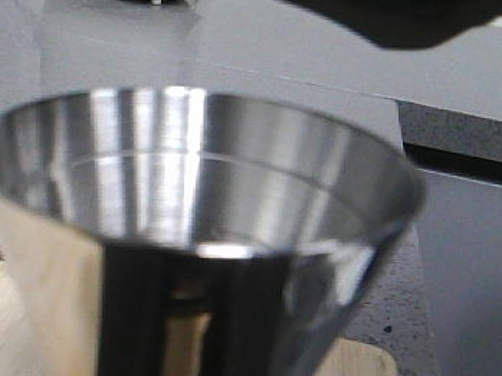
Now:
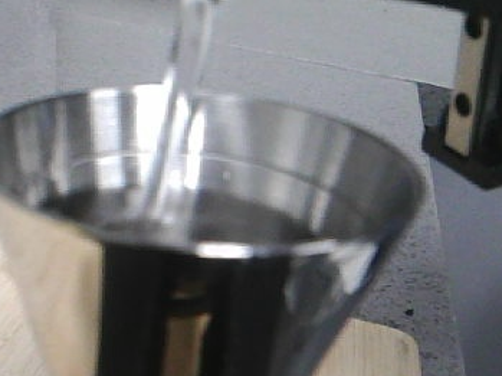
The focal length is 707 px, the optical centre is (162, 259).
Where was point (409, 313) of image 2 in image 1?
[387, 329]
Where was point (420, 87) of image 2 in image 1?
[400, 105]
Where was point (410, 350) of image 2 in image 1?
[388, 367]
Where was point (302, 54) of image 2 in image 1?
[284, 72]
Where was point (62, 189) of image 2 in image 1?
moved
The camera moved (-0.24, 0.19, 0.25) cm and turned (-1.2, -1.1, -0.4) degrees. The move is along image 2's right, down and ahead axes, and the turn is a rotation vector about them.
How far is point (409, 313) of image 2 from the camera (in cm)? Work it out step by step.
In image 1: (387, 329)
Lens distortion: small
Without the rotation = (387, 329) rotated by (1.2, 1.1, 0.4) degrees = (401, 316)
Parallax in x = 401 - 409 = -8 px, too small to triangulate
Depth by eye: about 31.7 cm
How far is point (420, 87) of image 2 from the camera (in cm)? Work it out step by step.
In image 1: (400, 105)
Lens distortion: small
Without the rotation = (400, 105) rotated by (1.2, 1.1, 0.4) degrees = (418, 90)
Parallax in y = 90 - 87 = 3 px, too small to triangulate
Depth by eye: about 65.8 cm
